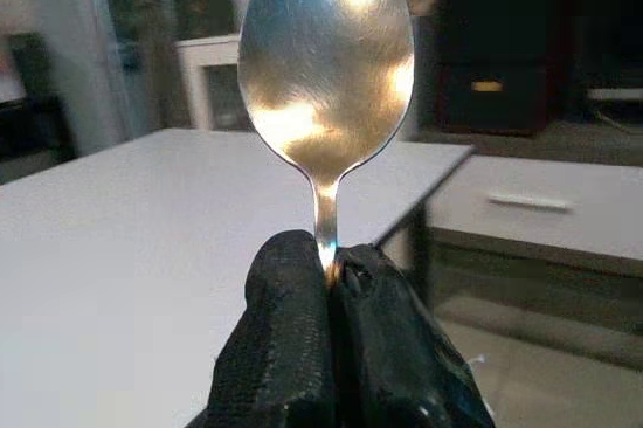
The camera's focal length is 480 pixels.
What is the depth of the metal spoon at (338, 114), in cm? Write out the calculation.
Physical size ≈ 3.7 cm
Endpoints: (248, 114), (406, 114)
Apparent size = 406 - 248 = 158 px
Depth = focal length × physical size / apparent size = 480 × 3.7 / 158 = 11.2 cm
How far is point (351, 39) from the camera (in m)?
0.109
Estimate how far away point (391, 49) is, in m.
0.109
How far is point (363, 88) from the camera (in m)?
0.110
